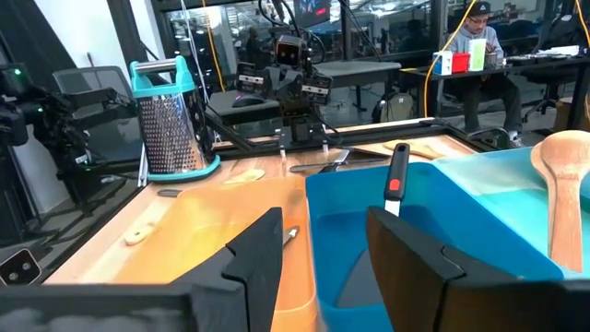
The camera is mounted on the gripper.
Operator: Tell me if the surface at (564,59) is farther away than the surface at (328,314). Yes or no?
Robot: Yes.
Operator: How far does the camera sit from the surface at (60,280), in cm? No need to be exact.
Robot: That's 39cm.
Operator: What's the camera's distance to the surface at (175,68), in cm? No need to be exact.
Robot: Estimated at 61cm.
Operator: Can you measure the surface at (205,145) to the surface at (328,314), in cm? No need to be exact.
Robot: ~54cm
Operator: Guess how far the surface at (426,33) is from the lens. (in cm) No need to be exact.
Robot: 354cm, roughly.
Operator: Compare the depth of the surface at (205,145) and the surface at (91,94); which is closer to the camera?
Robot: The surface at (205,145), by the look of it.
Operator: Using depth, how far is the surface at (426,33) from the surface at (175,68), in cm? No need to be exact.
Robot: Close to 369cm.
